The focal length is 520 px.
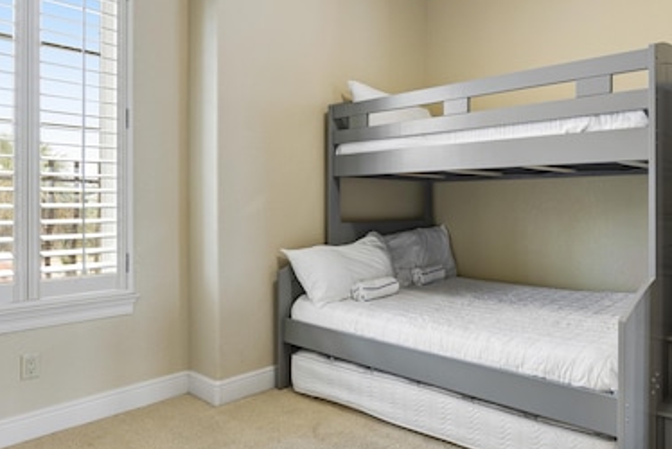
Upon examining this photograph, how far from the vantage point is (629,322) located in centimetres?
165

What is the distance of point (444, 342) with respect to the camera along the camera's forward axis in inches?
88.7

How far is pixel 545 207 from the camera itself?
10.9 ft

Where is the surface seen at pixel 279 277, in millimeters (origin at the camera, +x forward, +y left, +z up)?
(3068, 294, -295)

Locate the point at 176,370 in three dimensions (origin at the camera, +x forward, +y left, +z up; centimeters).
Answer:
(310, 84, -80)

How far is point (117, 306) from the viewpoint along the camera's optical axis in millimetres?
2872

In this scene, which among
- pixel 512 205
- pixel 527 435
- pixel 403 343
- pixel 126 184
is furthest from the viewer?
pixel 512 205

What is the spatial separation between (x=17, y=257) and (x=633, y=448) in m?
2.65

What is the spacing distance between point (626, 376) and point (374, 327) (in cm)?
121

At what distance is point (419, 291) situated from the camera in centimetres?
317

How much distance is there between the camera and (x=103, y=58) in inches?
110

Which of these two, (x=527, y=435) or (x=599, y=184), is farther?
(x=599, y=184)

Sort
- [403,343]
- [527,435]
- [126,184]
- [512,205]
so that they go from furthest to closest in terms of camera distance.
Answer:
[512,205] > [126,184] > [403,343] > [527,435]

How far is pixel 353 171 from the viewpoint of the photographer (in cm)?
319

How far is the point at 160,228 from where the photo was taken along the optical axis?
3.01 meters

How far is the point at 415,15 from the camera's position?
398cm

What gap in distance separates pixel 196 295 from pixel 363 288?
923mm

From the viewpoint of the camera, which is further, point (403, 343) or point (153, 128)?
point (153, 128)

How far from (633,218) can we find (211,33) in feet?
8.69

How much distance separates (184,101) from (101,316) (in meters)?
1.20

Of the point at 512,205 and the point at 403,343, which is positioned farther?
the point at 512,205

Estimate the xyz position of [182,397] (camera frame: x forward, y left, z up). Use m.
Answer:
(3.06, 0.80, -0.93)

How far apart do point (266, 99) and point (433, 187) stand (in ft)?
5.24
